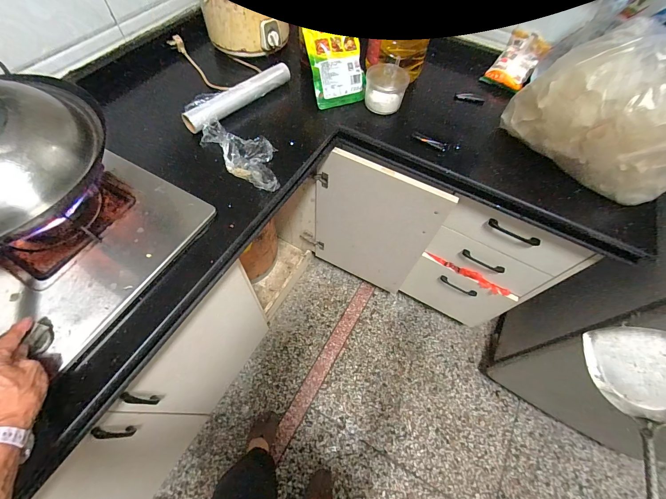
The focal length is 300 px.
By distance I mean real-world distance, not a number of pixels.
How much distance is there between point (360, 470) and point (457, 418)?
0.411 m

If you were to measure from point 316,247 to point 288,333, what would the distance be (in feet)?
1.257

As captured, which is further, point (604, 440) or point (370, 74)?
point (604, 440)

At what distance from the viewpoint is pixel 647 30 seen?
1.713 feet

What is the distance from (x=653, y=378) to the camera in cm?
32.5

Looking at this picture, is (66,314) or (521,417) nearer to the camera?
(66,314)

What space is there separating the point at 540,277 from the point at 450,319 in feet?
1.851

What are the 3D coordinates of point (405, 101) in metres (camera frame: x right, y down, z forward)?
(0.192, -0.395, 0.794)

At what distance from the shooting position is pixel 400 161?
743 millimetres

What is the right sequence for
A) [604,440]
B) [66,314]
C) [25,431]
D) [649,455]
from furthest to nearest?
1. [604,440]
2. [66,314]
3. [25,431]
4. [649,455]

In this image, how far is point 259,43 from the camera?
31.05 inches

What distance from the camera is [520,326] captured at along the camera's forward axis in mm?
1063

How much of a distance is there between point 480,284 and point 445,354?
1.468ft

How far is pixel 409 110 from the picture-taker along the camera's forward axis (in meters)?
0.787

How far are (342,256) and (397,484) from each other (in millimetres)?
828

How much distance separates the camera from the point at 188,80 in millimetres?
791

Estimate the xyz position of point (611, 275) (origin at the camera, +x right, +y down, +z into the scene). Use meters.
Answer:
(0.705, 0.066, 0.754)

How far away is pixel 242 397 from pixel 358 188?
90.0 centimetres

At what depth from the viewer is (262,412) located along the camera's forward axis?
1.116m

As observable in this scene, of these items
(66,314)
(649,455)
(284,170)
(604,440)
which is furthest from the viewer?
(604,440)

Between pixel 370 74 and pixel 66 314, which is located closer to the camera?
pixel 66 314

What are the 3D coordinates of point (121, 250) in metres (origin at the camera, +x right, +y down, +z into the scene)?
(-0.376, 0.002, 0.530)

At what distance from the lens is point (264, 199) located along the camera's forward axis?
620 millimetres
